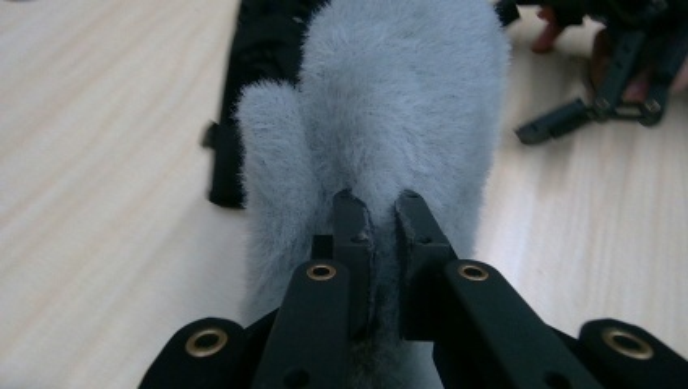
nearest pick (pixel (424, 219), pixel (18, 93)) ... Pixel (424, 219)
nearest pick (pixel (391, 211), pixel (33, 75)) ... Pixel (391, 211)
nearest pick (pixel (288, 166), pixel (198, 72)) ... Pixel (288, 166)
distance from camera to pixel (533, 227) ... 0.216 metres
